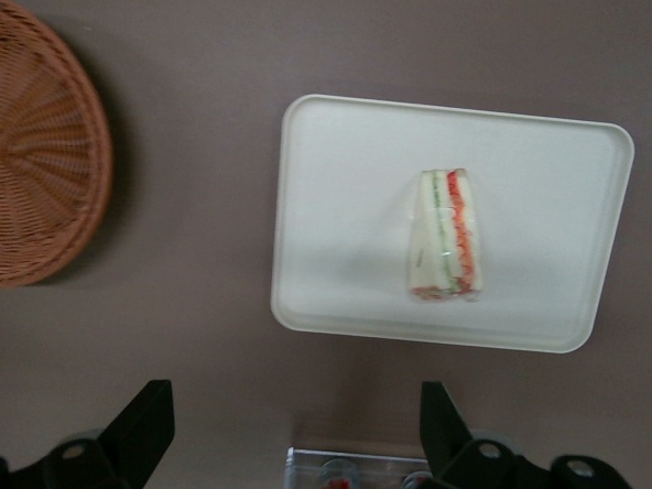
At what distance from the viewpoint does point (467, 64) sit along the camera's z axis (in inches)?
17.64

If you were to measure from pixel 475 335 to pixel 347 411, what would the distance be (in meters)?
0.185

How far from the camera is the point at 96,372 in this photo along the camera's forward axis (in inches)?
21.02

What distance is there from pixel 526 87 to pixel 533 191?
111mm

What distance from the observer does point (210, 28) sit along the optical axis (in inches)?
17.70

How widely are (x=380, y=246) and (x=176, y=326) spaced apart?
26.4cm

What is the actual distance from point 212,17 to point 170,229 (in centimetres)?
23.3

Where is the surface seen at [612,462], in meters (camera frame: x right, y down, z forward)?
(0.371, 0.281, 0.540)

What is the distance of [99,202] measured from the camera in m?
0.431

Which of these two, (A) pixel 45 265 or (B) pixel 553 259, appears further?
(B) pixel 553 259

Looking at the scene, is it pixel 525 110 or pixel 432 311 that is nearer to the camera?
pixel 525 110

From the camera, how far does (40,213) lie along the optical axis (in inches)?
18.92

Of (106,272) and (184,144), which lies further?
(106,272)

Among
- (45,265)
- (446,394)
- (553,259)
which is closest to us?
(446,394)

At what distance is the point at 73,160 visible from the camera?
0.466 m

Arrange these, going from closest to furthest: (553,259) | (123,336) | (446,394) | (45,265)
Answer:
1. (446,394)
2. (45,265)
3. (553,259)
4. (123,336)

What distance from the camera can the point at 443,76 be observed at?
451 mm

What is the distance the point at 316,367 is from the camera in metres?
0.524

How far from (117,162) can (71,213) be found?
7.6cm

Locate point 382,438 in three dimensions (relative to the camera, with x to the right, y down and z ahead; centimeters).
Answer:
(7.3, 25.0, 54.2)

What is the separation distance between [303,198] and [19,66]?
325mm

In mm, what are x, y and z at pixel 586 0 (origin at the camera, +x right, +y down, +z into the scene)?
(265, -248, 432)

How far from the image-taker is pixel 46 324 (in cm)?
52.2
